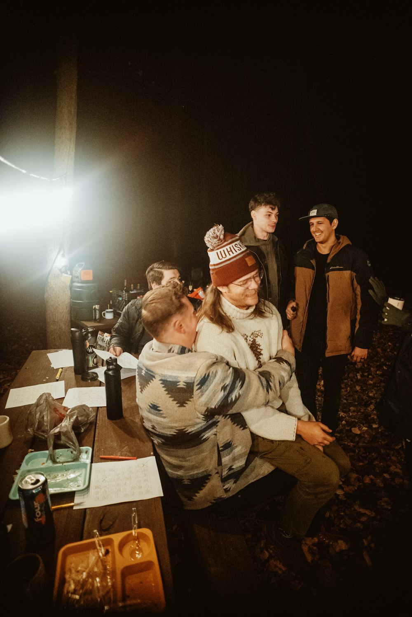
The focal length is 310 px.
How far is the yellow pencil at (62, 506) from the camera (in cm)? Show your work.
Edges: (51, 508), (74, 504)
Real size parallel to the image plane ≈ 10.5 cm
Size in pixels = √((74 - 51)² + (508 - 504)²) = 23 px
Distance = focal length · real size / size in pixels = 310 · 10.5 / 23 = 141.5 cm
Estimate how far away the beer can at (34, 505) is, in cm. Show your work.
Edges: (30, 473), (42, 546)
Real size parallel to the image plane ≈ 28.4 cm
Size in pixels = √((42 - 30)² + (546 - 473)²) = 74 px
Distance = focal length · real size / size in pixels = 310 · 28.4 / 74 = 119.0 cm
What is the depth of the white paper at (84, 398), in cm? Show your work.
Edges: (63, 401), (106, 399)
Real size parallel to the image plane ≈ 32.3 cm
Size in pixels = √((106 - 63)² + (401 - 399)²) = 43 px
Distance = focal length · real size / size in pixels = 310 · 32.3 / 43 = 232.9 cm
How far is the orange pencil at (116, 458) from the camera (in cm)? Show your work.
Edges: (99, 458), (137, 458)
Real size parallel to the image plane ≈ 20.5 cm
Size in pixels = 137 - 99 = 38 px
Distance = focal length · real size / size in pixels = 310 · 20.5 / 38 = 167.2 cm
